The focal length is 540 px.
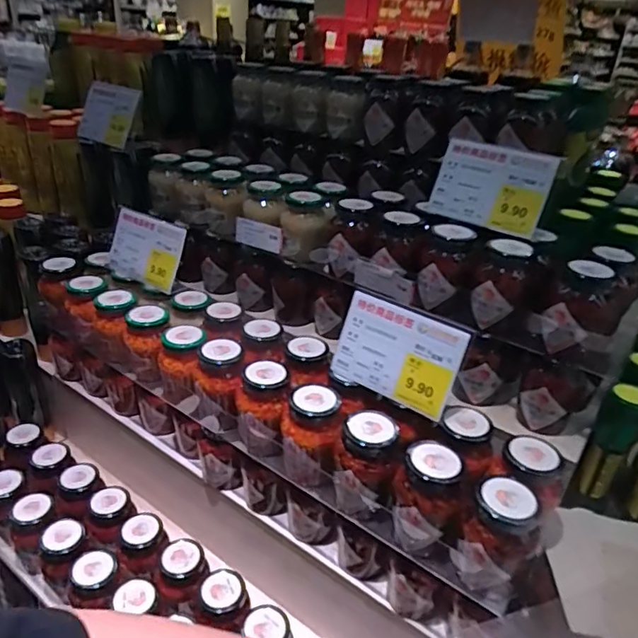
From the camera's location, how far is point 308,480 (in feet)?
2.083

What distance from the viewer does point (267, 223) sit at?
2.790ft

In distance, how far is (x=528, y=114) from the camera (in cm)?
73.3

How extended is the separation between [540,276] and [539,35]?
1.981 ft

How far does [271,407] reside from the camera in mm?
637

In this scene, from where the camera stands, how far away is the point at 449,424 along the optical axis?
0.588 meters

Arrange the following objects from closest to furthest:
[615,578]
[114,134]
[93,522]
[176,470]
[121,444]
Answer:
[615,578] → [93,522] → [176,470] → [121,444] → [114,134]

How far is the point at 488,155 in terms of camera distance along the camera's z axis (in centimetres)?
69.6

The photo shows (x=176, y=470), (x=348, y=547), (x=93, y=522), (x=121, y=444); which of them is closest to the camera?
(x=348, y=547)

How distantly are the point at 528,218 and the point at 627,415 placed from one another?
0.860 feet

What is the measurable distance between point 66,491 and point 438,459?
59.3 cm

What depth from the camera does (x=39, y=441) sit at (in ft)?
3.023

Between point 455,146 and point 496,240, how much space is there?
146 mm

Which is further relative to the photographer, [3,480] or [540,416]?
[3,480]

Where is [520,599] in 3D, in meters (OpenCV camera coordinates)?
(0.194, 0.270, 0.521)

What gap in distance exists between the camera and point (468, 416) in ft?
1.971

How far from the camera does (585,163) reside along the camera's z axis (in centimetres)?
87.2

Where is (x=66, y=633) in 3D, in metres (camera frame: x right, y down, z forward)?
(-0.134, 0.166, 0.286)

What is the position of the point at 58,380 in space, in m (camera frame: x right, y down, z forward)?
(-0.473, 0.111, 0.984)

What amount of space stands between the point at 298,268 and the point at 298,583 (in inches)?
18.48

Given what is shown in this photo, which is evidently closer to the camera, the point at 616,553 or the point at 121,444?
the point at 616,553

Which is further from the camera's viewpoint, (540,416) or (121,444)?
(121,444)

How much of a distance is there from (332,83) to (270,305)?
388 mm
